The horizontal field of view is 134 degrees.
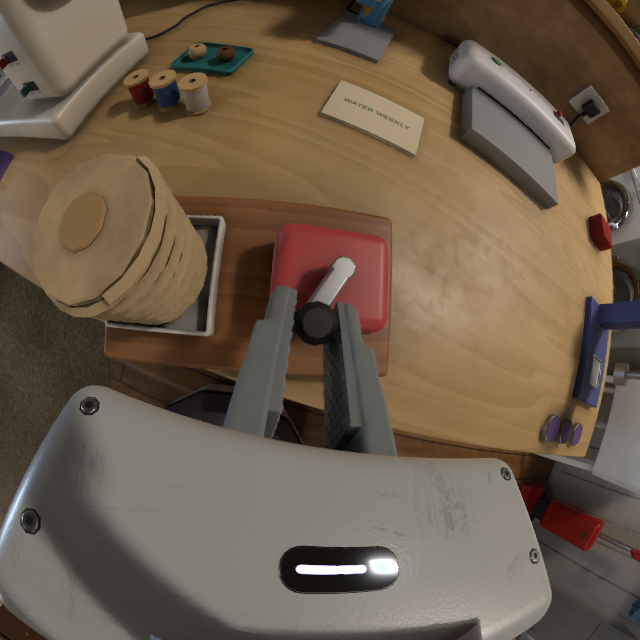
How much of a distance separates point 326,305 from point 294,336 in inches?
1.04

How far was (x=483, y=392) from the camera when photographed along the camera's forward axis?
27.1cm

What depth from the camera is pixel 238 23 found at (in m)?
0.238

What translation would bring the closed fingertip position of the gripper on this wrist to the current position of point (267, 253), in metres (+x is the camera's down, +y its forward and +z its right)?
(-0.040, 0.057, -0.036)

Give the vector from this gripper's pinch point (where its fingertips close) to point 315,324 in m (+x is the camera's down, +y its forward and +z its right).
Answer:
(0.013, -0.040, 0.003)

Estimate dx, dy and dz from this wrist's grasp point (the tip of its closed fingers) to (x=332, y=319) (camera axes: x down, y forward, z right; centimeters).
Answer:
(1.1, -3.9, 0.9)

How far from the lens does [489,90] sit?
268 mm

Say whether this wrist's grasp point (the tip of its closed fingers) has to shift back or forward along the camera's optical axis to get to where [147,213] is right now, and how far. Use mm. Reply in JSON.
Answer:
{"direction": "back", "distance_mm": 61}

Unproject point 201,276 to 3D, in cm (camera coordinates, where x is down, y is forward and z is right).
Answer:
(-2.9, 17.0, -8.0)

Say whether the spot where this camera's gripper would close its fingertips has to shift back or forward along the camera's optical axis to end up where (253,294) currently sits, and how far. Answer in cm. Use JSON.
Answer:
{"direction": "forward", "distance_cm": 5.4}

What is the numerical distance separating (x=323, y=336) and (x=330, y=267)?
6.1cm

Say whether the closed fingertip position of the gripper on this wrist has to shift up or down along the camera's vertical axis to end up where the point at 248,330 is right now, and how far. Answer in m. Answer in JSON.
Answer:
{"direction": "down", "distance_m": 0.019}

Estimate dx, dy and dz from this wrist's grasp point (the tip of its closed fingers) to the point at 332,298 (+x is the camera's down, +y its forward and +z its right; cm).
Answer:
(0.0, 0.3, 1.1)

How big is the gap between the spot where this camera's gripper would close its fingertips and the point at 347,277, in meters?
0.024

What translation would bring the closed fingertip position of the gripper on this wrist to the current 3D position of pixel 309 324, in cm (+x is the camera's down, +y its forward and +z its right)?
(1.3, -4.1, 0.1)

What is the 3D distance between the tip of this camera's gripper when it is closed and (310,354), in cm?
7.0

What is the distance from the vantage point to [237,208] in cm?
20.0

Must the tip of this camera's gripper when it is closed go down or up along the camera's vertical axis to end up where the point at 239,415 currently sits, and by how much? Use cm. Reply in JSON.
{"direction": "down", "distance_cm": 3.4}

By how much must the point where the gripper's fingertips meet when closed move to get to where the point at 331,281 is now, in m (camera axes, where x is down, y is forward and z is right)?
(-0.010, 0.003, 0.011)
